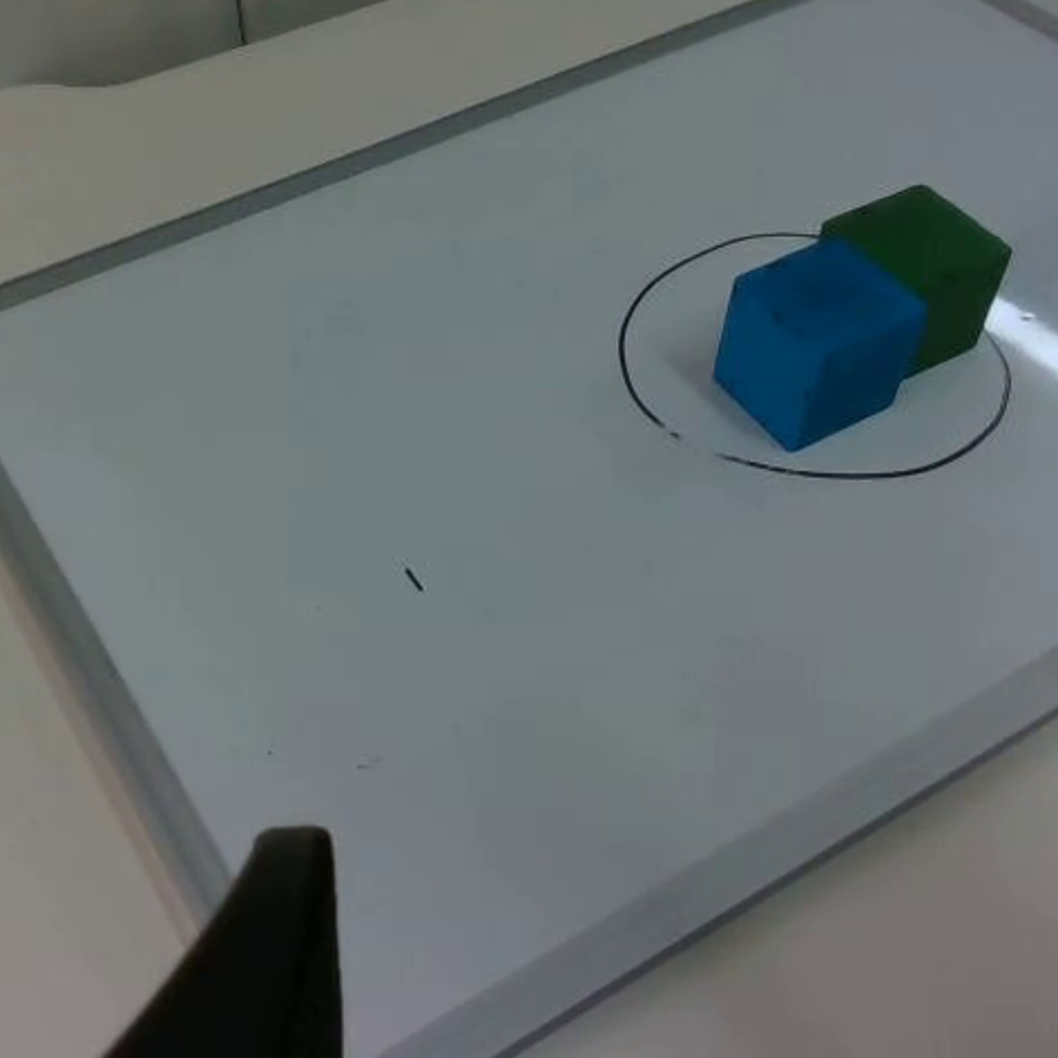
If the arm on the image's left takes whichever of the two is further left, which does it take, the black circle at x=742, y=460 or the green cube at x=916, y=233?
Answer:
The black circle
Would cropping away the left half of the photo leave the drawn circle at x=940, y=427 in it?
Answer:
Yes
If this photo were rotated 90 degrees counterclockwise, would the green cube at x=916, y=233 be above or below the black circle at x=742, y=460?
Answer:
Above
